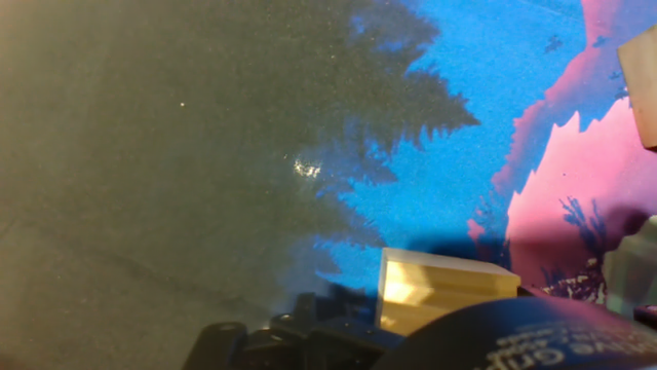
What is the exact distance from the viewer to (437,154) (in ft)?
0.894

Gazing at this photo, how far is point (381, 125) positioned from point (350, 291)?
0.099m

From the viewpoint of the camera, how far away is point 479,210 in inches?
10.62

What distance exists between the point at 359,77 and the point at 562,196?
0.446 feet

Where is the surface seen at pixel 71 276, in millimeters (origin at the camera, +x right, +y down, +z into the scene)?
(-157, 54, 278)

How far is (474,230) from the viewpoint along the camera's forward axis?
0.269 meters

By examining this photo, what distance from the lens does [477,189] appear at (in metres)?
0.270

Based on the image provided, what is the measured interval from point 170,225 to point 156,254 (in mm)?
19

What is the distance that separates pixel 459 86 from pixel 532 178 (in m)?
0.068

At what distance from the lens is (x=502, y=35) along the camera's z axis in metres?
0.274

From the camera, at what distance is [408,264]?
7.71 inches

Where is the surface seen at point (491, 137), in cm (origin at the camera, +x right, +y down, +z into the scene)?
(9.1, -2.9, 27.2)

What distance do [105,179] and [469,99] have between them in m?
0.222

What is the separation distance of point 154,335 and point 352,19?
221 millimetres

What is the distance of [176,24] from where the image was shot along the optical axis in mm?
283

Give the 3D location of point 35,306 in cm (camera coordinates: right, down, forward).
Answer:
(-17.9, 7.1, 27.8)

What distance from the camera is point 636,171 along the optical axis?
0.876 ft

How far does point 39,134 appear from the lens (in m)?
0.283
